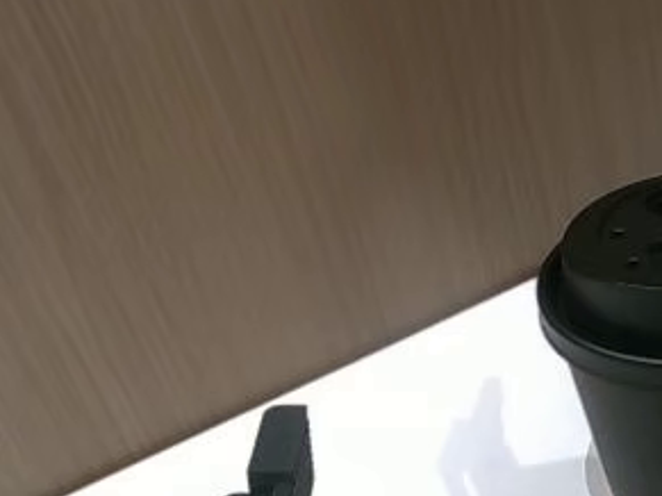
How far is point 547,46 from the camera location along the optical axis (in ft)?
1.279

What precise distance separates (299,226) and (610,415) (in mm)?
187

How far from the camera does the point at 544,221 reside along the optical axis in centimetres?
42.6

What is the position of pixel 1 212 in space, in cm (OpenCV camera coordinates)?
(-11.9, -1.3, 34.6)

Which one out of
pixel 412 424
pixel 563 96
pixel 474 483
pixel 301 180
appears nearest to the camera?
pixel 474 483

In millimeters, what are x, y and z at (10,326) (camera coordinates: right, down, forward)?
(-121, 30, 364)

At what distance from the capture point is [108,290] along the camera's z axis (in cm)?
36.9

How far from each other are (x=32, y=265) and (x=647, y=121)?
0.929 ft

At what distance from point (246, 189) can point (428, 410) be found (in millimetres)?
114

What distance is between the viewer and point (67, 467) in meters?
0.388

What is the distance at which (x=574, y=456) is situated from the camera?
1.002 ft

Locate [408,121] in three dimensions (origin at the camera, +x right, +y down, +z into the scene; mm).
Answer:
(34, -54, 381)

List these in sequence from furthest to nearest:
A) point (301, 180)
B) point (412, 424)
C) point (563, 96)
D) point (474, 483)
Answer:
point (563, 96), point (301, 180), point (412, 424), point (474, 483)

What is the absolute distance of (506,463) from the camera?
0.313 m

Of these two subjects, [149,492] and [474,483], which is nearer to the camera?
[474,483]

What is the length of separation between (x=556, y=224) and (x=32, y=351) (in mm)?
238

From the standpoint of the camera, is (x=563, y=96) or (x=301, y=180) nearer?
(x=301, y=180)

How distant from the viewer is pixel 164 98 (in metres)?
0.345

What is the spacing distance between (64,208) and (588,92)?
231 millimetres

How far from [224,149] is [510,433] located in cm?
15.5

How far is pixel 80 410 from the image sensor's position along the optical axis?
38.2cm

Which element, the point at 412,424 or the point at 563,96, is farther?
the point at 563,96

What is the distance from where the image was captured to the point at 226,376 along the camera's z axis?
39.7 centimetres
